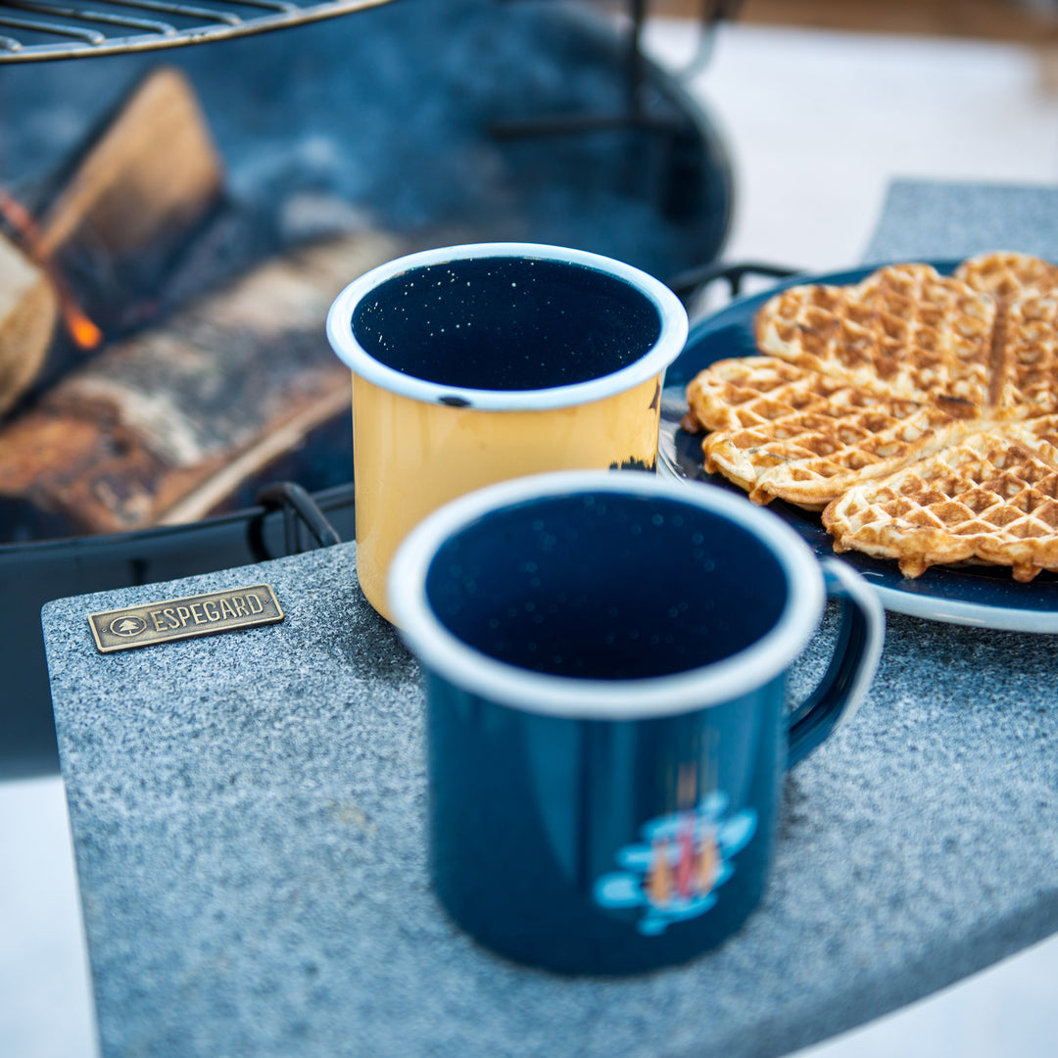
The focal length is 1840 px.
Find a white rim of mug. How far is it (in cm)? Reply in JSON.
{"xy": [604, 692], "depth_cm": 33.6}
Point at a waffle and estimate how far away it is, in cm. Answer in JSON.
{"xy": [806, 431], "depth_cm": 51.8}
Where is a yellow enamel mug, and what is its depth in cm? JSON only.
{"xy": [495, 375], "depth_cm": 46.9}
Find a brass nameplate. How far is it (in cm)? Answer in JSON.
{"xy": [185, 618], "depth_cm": 47.9}
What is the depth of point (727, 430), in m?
0.499
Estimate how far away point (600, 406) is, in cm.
41.3
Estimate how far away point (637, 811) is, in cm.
35.2
